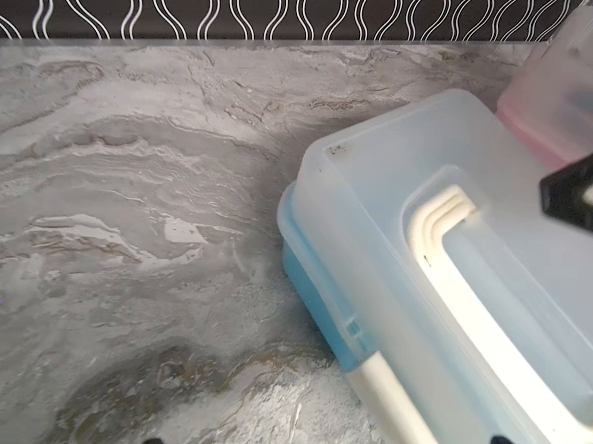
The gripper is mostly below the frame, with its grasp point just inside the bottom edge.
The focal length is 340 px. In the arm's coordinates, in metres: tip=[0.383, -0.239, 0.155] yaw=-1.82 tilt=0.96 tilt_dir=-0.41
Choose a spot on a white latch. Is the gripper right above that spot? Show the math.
White latch: pixel (391, 404)
Spot straight below the gripper: (280, 417)
Error right in the picture ≈ 0.048 m
Error up in the picture ≈ 0.006 m
Picture right, in the arm's axes = (cos(yaw), sin(yaw)) = (cos(-1.82), sin(-1.82)) = (-0.247, -0.969)
Picture up, in the arm's axes = (-sin(yaw), cos(yaw)) = (0.969, -0.247)
Move = error right * picture right + error up * picture up = 0.048 * (-0.247, -0.969) + 0.006 * (0.969, -0.247) = (-0.006, -0.048) m
Target = tip + move = (0.383, -0.239) + (-0.006, -0.048) = (0.377, -0.287) m
Distance to move = sqrt((-0.006)^2 + (-0.048)^2) = 0.048 m
Lined up (within 0.02 m)? 0.048 >= 0.02, so no
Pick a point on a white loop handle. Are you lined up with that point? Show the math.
White loop handle: pixel (496, 347)
Spot straight below the gripper: (280, 417)
Error right in the picture ≈ 0.080 m
Error up in the picture ≈ 0.026 m
Picture right, in the arm's axes = (cos(yaw), sin(yaw)) = (cos(-1.82), sin(-1.82)) = (-0.247, -0.969)
Picture up, in the arm's axes = (-sin(yaw), cos(yaw)) = (0.969, -0.247)
Move = error right * picture right + error up * picture up = 0.080 * (-0.247, -0.969) + 0.026 * (0.969, -0.247) = (0.005, -0.084) m
Target = tip + move = (0.383, -0.239) + (0.005, -0.084) = (0.388, -0.323) m
Distance to move = sqrt(0.005^2 + (-0.084)^2) = 0.084 m
Lined up (within 0.02 m)? 0.084 >= 0.02, so no
